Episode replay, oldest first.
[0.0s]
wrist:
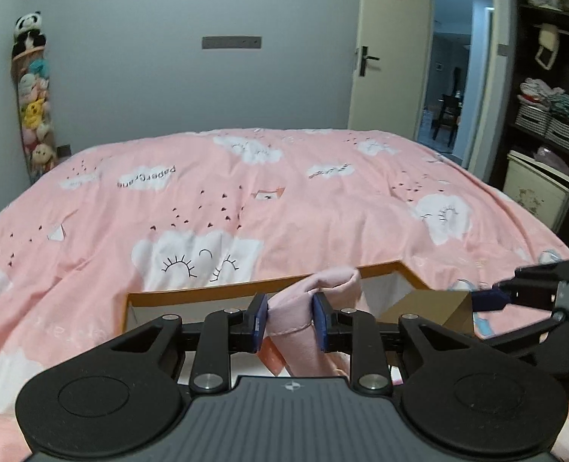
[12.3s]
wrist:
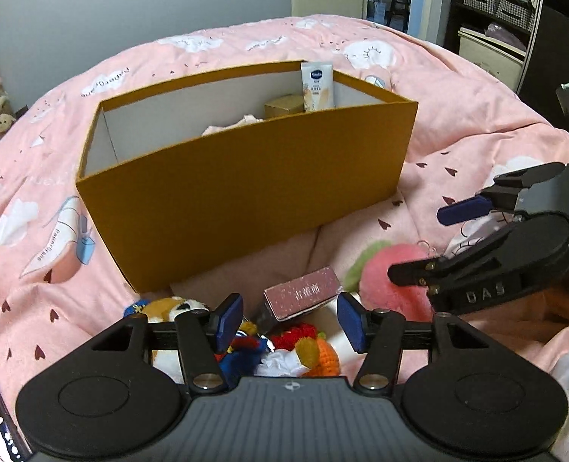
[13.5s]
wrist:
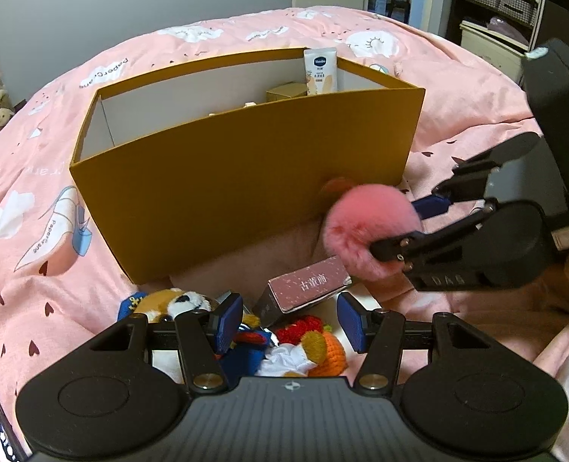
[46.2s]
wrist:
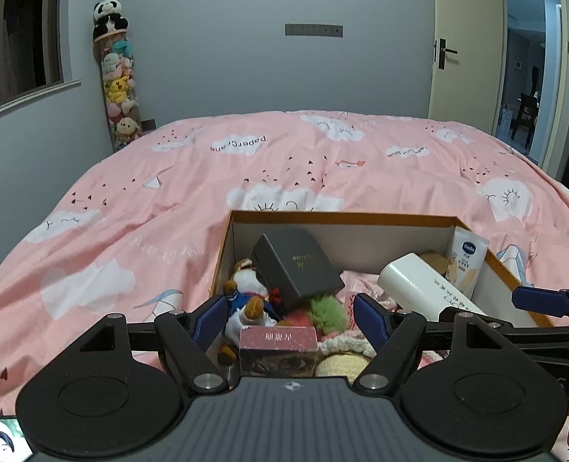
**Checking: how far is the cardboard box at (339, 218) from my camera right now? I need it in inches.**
12 inches

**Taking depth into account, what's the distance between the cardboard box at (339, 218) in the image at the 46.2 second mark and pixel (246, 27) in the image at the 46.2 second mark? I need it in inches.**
79 inches

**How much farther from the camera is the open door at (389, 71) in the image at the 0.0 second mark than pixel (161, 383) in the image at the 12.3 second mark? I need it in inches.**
75 inches

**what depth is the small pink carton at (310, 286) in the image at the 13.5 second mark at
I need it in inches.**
7 inches

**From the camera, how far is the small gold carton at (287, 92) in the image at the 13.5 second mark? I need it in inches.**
13 inches

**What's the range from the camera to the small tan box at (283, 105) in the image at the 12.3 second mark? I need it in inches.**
14 inches

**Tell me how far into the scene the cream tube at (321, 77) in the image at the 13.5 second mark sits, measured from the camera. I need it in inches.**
12 inches

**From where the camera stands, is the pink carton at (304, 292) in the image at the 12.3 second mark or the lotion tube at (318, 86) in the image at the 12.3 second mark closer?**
the pink carton

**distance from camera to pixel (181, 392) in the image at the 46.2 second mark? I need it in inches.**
2 inches

